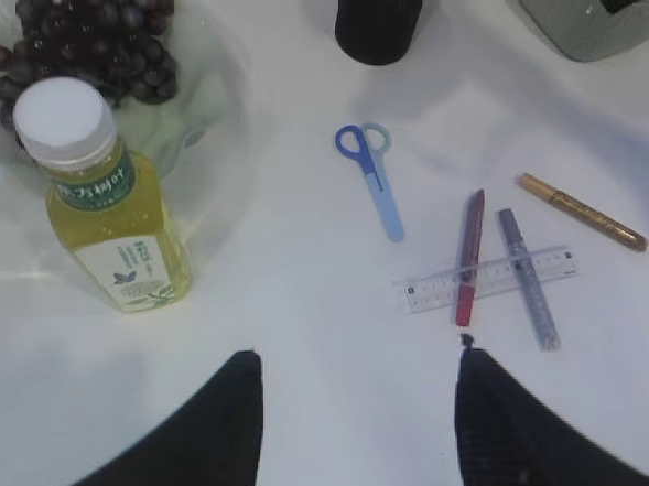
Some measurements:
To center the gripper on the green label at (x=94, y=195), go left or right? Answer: left
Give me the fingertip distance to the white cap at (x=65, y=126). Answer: approximately 20.0 cm
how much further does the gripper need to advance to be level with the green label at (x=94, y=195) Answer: approximately 16.9 cm
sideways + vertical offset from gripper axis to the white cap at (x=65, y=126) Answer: left: 13.2 cm and up: 3.5 cm
